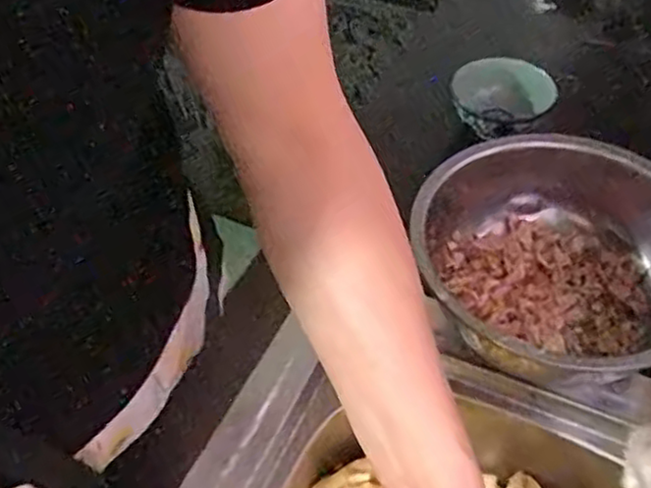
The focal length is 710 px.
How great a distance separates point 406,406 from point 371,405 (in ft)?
0.067

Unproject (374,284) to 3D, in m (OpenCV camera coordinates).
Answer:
(0.027, 0.022, 0.393)

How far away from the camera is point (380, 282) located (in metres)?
0.394

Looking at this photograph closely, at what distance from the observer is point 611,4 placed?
3.552 ft

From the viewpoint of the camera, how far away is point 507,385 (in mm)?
600

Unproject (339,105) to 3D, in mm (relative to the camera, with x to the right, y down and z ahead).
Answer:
(8, -77, 391)

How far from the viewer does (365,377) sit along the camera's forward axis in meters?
0.389

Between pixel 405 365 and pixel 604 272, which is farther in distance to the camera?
pixel 604 272

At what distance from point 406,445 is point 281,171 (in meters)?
0.164

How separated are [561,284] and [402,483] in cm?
33.3

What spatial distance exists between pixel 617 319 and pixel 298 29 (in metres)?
0.419

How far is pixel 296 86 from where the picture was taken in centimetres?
37.7

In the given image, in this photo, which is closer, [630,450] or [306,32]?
[306,32]

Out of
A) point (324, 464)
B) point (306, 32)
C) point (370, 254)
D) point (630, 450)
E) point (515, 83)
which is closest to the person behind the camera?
point (306, 32)

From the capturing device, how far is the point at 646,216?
24.70 inches

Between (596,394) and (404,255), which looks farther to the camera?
(596,394)

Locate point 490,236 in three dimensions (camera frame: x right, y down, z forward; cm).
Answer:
(15.8, -0.8, 67.6)

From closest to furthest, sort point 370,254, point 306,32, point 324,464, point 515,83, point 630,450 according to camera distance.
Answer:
1. point 306,32
2. point 370,254
3. point 630,450
4. point 324,464
5. point 515,83

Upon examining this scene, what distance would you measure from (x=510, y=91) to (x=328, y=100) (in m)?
0.463

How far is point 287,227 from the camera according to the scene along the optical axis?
0.403 metres

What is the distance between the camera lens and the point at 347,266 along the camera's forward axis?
39.4cm

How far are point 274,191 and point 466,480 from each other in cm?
18.6

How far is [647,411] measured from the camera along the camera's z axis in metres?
0.569
